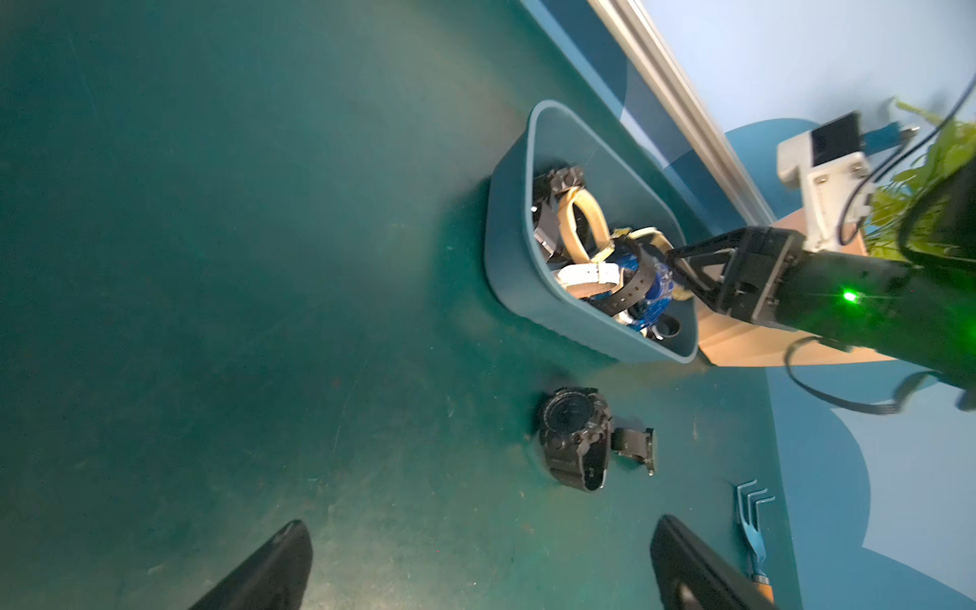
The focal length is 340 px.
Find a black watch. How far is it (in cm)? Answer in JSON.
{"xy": [572, 444], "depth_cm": 23.7}
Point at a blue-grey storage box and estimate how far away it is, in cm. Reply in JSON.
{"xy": [507, 253], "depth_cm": 24.0}
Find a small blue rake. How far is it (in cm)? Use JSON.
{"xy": [753, 517], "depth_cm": 47.6}
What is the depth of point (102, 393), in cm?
13.4
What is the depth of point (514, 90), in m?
0.341
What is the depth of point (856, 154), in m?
0.233
